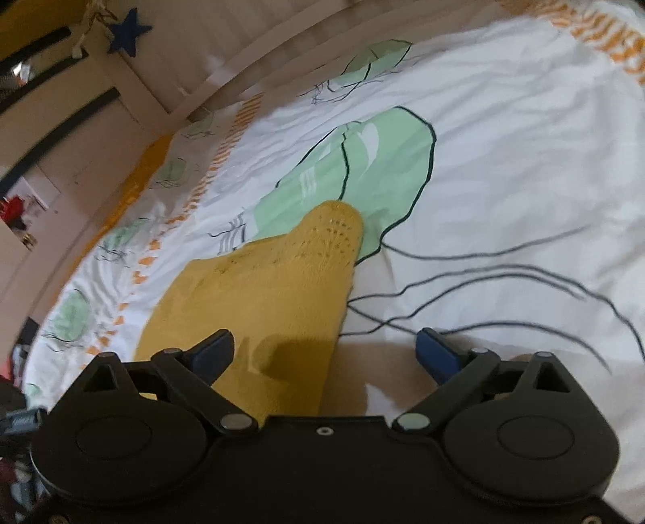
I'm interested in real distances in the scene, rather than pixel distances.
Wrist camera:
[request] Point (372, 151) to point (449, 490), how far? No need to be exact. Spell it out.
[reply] Thirty centimetres.
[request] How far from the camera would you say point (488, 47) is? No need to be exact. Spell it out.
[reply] Thirty-one centimetres.
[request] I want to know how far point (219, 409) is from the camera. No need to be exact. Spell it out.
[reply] Six centimetres.
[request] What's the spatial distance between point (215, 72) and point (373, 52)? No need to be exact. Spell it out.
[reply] Sixty-six centimetres.
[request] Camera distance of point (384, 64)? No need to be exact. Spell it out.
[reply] Fifty centimetres.
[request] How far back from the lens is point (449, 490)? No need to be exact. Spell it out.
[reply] Four centimetres.
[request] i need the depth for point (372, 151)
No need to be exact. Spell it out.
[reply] Twenty-nine centimetres.
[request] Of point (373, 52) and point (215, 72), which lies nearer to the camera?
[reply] Point (373, 52).
